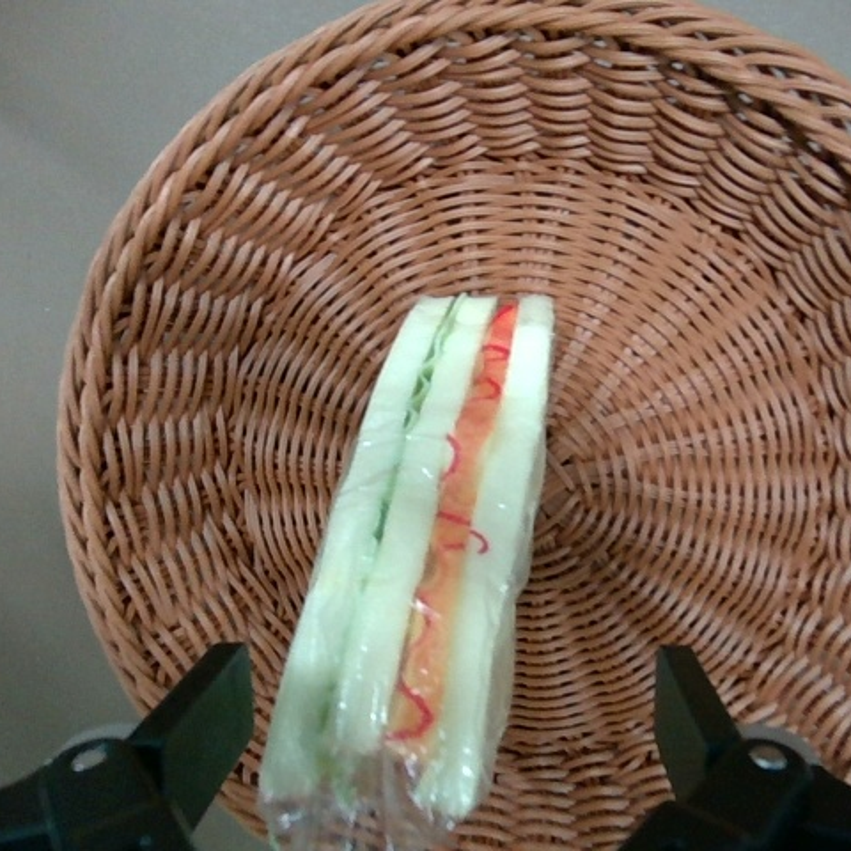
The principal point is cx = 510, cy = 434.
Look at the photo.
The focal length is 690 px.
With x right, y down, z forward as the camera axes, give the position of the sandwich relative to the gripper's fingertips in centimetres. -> (-0.4, -2.0, 0.2)
